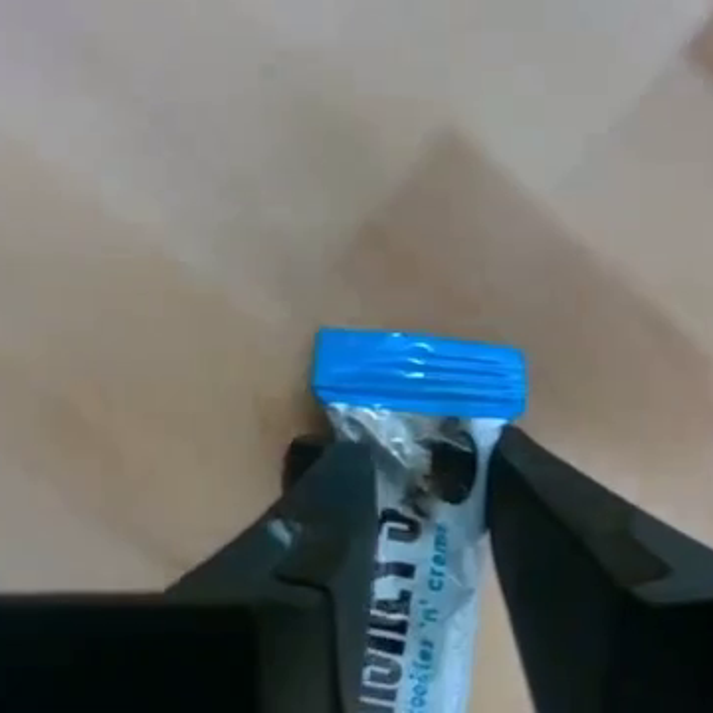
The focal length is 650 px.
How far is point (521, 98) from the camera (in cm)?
9.7
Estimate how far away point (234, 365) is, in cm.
10.7
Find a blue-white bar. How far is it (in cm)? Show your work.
Location: (416, 407)
Opposite edges: (313, 365), (526, 382)
Span in the image = √((526 - 313)² + (382 - 365)²) = 214 px
Real span ≈ 3.3 cm
Distance from the camera = focal length · real span / span in the image = 650 · 3.3 / 214 = 10.0 cm
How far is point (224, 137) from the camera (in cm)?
9.8
